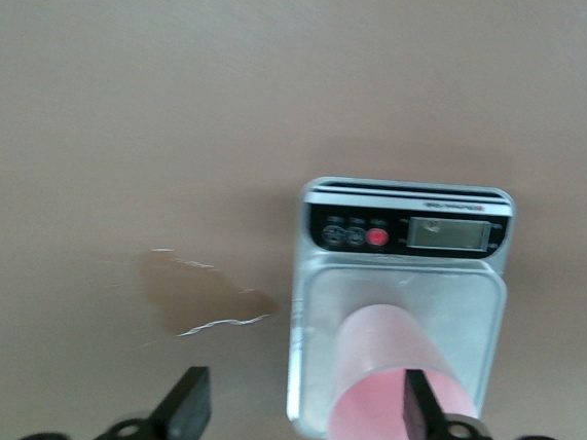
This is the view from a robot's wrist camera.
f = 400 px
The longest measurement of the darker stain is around 9 centimetres.
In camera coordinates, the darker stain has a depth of 30 centimetres.
